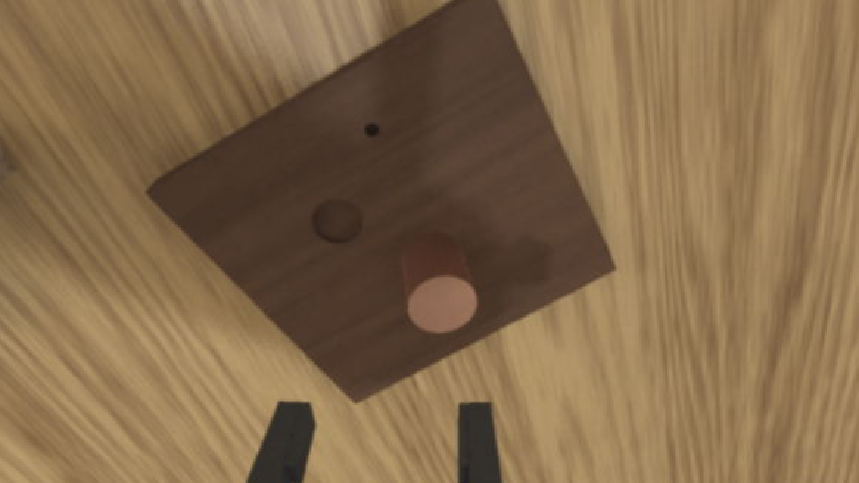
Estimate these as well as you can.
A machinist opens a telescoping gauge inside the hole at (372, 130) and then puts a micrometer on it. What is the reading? ~4 mm
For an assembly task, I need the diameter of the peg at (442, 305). ~20 mm
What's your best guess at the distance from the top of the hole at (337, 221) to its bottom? ~3 mm
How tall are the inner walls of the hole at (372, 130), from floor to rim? ~5 mm
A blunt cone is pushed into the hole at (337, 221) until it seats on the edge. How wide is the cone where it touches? ~16 mm
